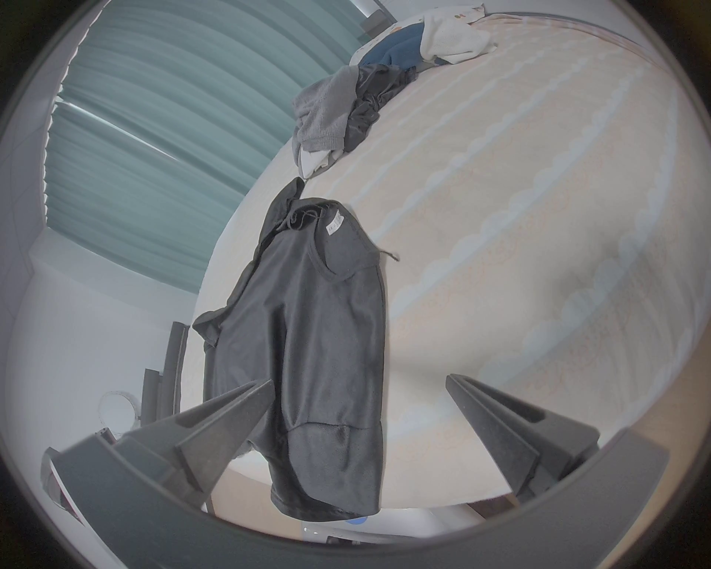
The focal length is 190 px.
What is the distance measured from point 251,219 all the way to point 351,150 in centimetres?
49.3

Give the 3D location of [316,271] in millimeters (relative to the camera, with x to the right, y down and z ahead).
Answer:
(-46, -16, 225)

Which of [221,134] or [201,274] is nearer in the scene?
[221,134]

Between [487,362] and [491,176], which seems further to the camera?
[491,176]

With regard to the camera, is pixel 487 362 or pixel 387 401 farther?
pixel 387 401

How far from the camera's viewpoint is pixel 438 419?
0.318 ft

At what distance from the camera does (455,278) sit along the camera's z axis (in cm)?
12.2

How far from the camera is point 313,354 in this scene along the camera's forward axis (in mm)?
181

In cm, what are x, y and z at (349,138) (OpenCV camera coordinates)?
(-0.9, -25.3, 28.3)

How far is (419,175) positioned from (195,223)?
6.930 feet

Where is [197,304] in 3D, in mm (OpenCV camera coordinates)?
(-996, 125, 997)

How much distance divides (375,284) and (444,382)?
0.090m

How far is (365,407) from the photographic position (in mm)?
123

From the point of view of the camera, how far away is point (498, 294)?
99 millimetres

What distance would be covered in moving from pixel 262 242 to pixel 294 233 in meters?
0.114

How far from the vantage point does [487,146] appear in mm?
132

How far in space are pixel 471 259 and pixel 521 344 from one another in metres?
0.062

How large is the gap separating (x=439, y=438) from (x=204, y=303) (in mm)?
1043

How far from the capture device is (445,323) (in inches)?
4.58

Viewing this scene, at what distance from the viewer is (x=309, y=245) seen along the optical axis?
24.5 centimetres

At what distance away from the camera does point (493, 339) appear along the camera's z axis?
0.309 feet

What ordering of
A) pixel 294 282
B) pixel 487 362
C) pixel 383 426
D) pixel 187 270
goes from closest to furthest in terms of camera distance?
pixel 487 362, pixel 383 426, pixel 294 282, pixel 187 270

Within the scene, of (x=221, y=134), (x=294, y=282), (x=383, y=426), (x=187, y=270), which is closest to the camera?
(x=383, y=426)
